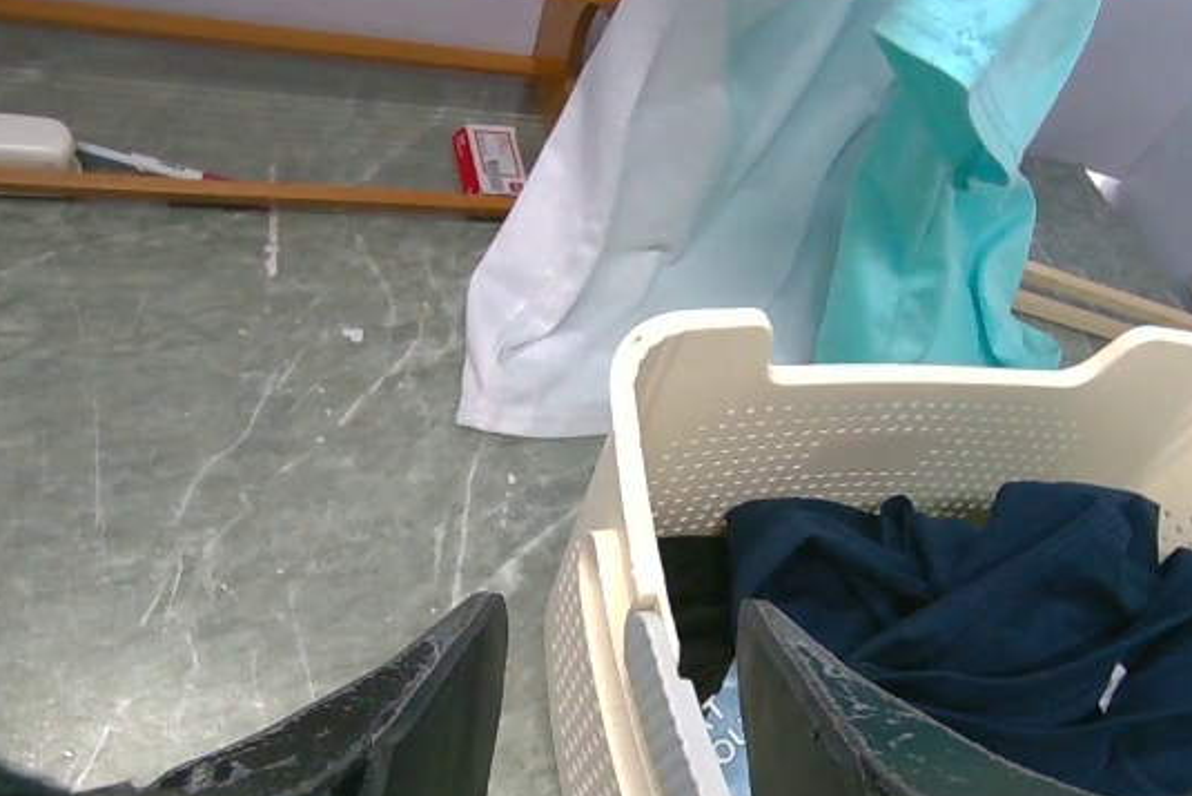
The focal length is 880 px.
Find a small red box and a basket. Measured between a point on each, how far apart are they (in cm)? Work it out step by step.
Small red box: pixel (489, 157), depth ≈ 62.1 cm
Basket: pixel (1173, 418), depth ≈ 46.6 cm
Gap in the image plane ≈ 44.2 cm
Depth gap = 62.1 − 46.6 = 15.5 cm
Distance = √(gap in the image plane² + depth gap²) = √(44.2² + 15.5²) = 46.8 cm
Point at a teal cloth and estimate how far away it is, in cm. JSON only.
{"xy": [983, 43], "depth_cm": 32.6}
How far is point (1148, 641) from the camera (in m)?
0.39
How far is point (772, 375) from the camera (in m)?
0.38
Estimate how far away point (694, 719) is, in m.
0.24
